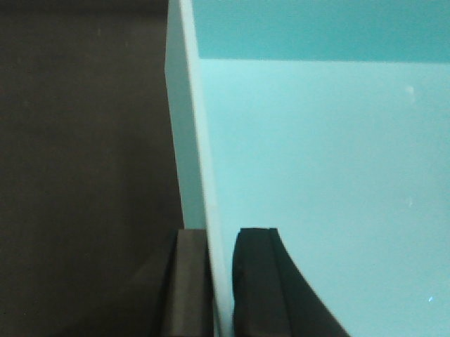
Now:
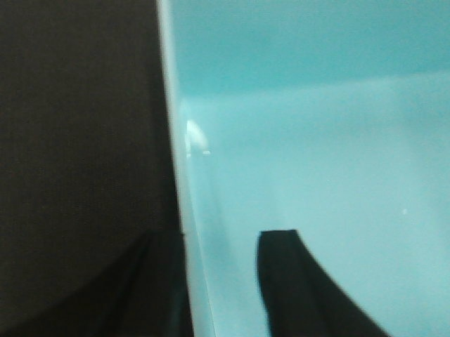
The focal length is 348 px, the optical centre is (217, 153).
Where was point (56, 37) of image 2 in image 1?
[105, 227]
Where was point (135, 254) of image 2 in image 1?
on the gripper
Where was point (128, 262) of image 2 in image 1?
on the gripper
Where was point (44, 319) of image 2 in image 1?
on the gripper
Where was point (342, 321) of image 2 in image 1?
on the gripper
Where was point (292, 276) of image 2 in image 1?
on the gripper
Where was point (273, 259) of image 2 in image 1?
on the gripper
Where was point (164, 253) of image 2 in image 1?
on the gripper
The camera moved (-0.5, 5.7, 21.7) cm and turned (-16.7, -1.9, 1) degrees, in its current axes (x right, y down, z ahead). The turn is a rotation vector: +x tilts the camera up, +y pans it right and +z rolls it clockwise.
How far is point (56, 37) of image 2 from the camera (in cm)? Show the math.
Same point in image 1: (105, 227)
Lens distortion: small
With the camera's turn undone = (105, 227) rotated by (16.7, 1.9, -1) degrees = (120, 126)
Parallax in y = 126 - 37 = 89 px
Pixels from centre = 126 - 153 = -27 px
Depth = (focal length * move down - pixels from centre * move ahead) / parallax = (348 * 5.7 - (-27) * 21.7) / 89 = (1983.6 - (-585.9)) / 89 = 2569.5 / 89 = 28.9 cm
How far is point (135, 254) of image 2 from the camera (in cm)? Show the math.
Same point in image 1: it moves with the camera, so can't triangulate
Depth by eye ~ 9.0 cm
